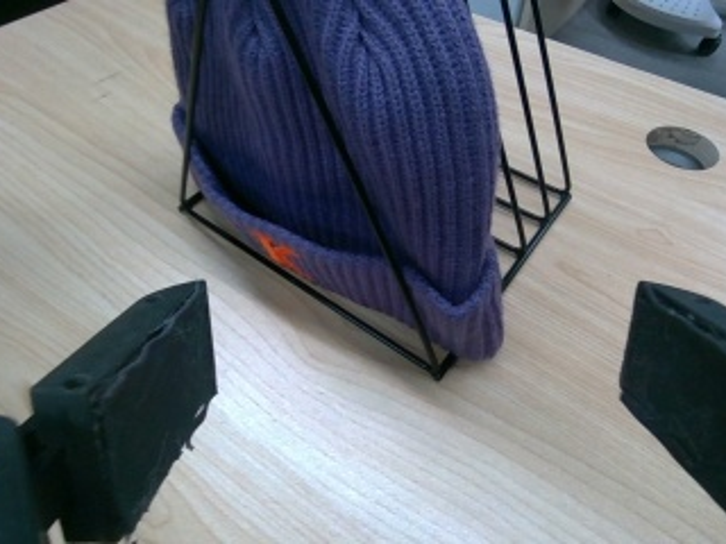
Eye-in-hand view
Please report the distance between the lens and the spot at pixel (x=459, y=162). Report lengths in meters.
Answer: 0.168
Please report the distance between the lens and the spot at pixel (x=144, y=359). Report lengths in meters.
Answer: 0.069
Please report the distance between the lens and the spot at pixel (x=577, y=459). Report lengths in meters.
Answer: 0.216
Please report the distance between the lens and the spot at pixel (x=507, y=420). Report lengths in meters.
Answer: 0.227
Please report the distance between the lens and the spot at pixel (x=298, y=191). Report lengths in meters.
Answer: 0.225
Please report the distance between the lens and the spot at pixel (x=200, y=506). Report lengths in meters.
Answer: 0.206
